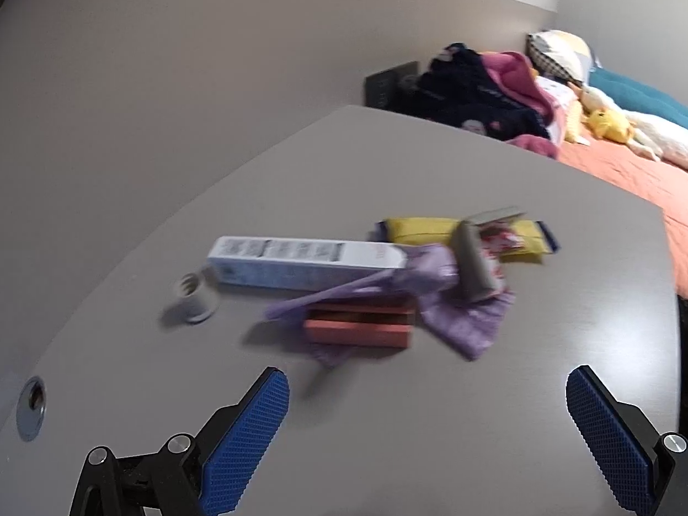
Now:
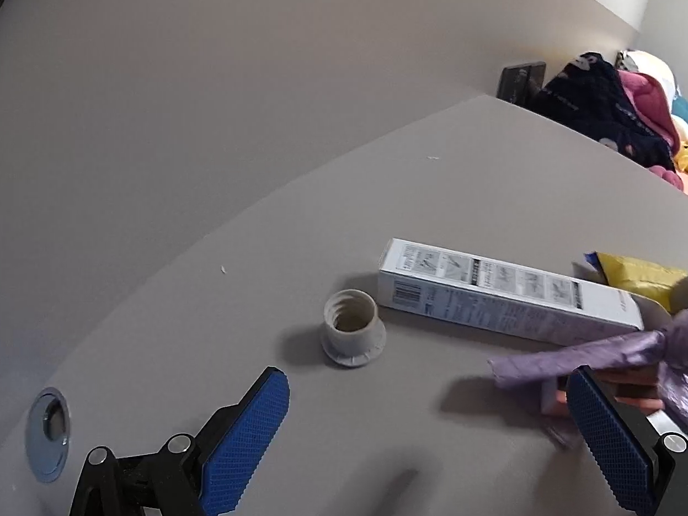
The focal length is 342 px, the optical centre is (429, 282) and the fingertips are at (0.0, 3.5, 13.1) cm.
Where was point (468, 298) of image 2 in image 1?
[259, 266]
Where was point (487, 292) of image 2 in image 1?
[268, 259]
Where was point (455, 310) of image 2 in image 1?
[256, 277]
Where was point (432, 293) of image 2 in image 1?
[240, 267]
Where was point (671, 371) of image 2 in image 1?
[441, 304]
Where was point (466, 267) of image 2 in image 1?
[259, 246]
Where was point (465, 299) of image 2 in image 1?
[258, 267]
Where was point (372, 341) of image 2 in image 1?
[206, 305]
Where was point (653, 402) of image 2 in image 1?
[398, 327]
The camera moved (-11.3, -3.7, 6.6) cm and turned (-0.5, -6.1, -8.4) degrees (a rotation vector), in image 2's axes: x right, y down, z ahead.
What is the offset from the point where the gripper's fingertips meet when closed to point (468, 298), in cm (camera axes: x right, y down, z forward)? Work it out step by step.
Match in image 1: (259, 266)
Lens distortion: too large to triangulate
Depth ≈ 16.5 cm
Right of the camera = (x - centre x) · depth / focal length = (468 - 429) · 16.5 / 342 = 1.9 cm
Down from the camera = (y - centre y) · depth / focal length = (298 - 282) · 16.5 / 342 = 0.8 cm
Offset = (right, down, depth) - fingertips = (1.9, 0.8, 16.5) - (0.0, 3.5, 13.1) = (1.9, -2.7, 3.4) cm
Between the fingers? no
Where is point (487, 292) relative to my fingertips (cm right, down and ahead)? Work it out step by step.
Match in image 1: (268, 259)
Lens distortion: too large to triangulate
Depth ≈ 16.2 cm
Right of the camera = (x - centre x) · depth / focal length = (487 - 429) · 16.2 / 342 = 2.7 cm
Down from the camera = (y - centre y) · depth / focal length = (292 - 282) · 16.2 / 342 = 0.5 cm
Offset = (right, down, depth) - fingertips = (2.7, 0.5, 16.2) - (0.0, 3.5, 13.1) = (2.7, -3.0, 3.1) cm
Between the fingers? no
